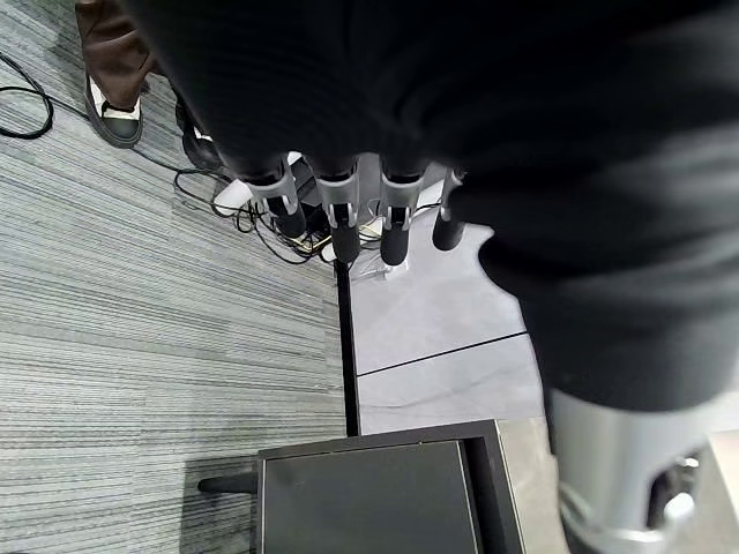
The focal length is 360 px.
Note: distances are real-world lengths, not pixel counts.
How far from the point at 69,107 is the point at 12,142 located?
0.433 ft

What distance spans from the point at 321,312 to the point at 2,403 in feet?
2.163

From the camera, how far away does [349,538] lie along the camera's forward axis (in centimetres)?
42.5

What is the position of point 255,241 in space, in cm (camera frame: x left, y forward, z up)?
(30.7, 92.1, 14.6)

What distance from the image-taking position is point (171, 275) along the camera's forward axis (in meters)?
0.728

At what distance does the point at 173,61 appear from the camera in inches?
2.20

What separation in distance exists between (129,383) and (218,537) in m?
0.325

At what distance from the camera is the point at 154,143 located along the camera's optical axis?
77.2 cm

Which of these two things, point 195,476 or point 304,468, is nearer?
point 304,468

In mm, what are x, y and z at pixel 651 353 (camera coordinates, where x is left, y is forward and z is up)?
(-49, 63, -10)

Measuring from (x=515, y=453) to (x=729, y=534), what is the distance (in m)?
0.157

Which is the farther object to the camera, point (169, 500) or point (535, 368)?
point (535, 368)

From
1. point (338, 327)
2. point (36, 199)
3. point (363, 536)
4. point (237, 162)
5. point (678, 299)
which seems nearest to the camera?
point (678, 299)

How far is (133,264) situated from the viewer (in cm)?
67.6

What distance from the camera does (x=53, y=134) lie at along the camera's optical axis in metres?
0.628

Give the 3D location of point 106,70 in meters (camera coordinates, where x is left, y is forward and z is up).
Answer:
(0.460, 0.611, 0.391)

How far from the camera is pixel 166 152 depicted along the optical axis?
0.792m

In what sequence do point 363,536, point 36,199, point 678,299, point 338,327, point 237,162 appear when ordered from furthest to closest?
point 338,327 → point 36,199 → point 363,536 → point 237,162 → point 678,299

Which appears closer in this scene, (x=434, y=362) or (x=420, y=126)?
(x=420, y=126)

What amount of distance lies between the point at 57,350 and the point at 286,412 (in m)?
0.452

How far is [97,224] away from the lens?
648 millimetres

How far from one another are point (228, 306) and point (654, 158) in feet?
2.786

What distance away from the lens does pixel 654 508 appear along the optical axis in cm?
6.6
